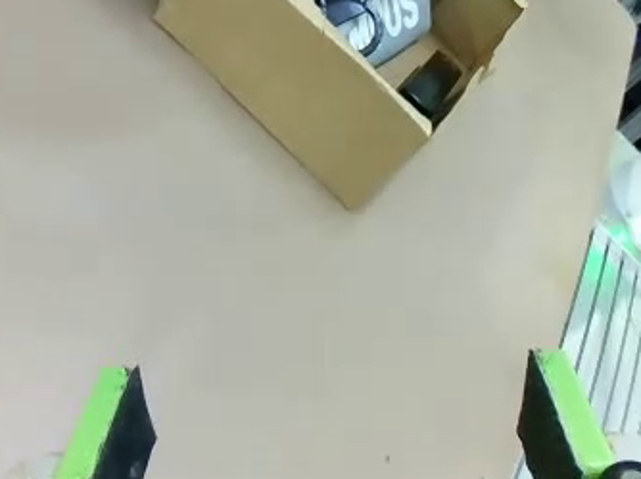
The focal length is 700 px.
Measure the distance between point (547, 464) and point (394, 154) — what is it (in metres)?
0.297

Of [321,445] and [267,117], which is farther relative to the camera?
[267,117]

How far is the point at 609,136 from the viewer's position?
27.08 inches

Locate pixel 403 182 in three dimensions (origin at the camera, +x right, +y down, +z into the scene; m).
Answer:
(0.058, -0.039, 0.481)

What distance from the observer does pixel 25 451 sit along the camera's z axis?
0.275m

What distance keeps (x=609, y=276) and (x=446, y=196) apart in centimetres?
41.2

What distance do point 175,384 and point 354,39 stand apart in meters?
0.230

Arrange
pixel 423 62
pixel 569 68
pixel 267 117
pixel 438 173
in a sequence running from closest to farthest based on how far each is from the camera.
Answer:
1. pixel 267 117
2. pixel 438 173
3. pixel 423 62
4. pixel 569 68

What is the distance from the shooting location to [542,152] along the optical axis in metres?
0.598

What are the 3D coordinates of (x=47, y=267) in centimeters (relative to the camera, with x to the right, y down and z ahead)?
(-13.1, 1.5, 31.9)

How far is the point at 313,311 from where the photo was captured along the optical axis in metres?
0.392

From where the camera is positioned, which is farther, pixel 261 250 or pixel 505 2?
pixel 505 2

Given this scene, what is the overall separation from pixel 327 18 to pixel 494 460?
11.17 inches

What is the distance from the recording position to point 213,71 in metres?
0.429

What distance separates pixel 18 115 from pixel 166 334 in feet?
0.465

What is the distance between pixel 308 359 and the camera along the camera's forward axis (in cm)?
37.5

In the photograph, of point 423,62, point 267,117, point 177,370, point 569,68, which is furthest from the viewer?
point 569,68

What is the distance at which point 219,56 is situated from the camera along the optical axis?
42.0cm

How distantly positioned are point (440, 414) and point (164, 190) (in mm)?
207

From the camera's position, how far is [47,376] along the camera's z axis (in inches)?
11.63

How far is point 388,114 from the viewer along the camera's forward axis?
387 mm

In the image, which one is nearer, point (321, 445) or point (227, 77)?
point (321, 445)

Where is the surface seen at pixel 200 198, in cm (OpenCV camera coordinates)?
(-6.7, -2.3, 38.7)
